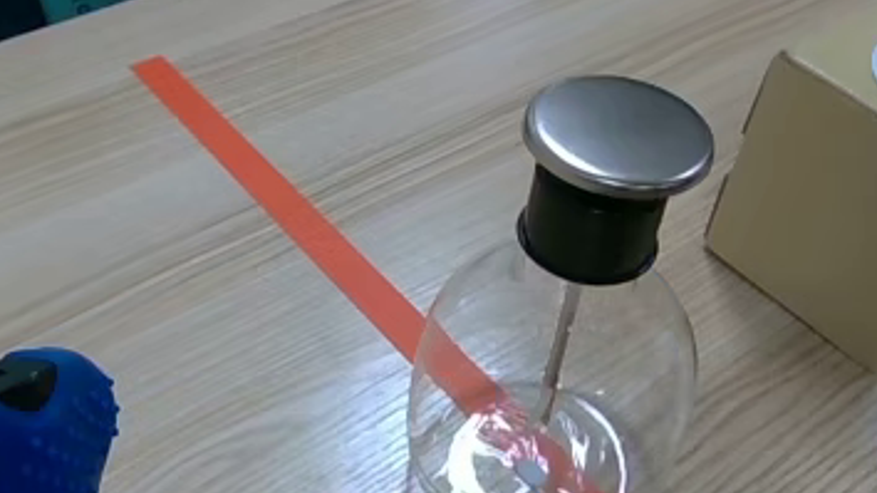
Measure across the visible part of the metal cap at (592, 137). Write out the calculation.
Real size ≈ 4.8 cm
Edges: (523, 137), (712, 137)
Apparent size = 712 - 523 = 189 px
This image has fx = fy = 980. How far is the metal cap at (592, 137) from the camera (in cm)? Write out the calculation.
Distance from the camera = focal length × real size / apparent size = 980 × 4.8 / 189 = 24.9 cm
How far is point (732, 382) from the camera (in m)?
0.395
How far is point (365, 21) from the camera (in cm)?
55.4
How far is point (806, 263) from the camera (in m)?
0.401
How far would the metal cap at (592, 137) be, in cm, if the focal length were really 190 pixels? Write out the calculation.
Distance from the camera = focal length × real size / apparent size = 190 × 4.8 / 189 = 4.8 cm
